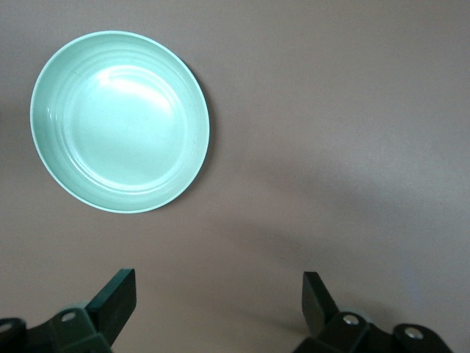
Determine the displacement, expressed in the gripper frame, that brings the fingertips to the mint-green plate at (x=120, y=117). In mm, please. Reply in plain English.
Shift 127 mm left, 120 mm up and 179 mm forward.

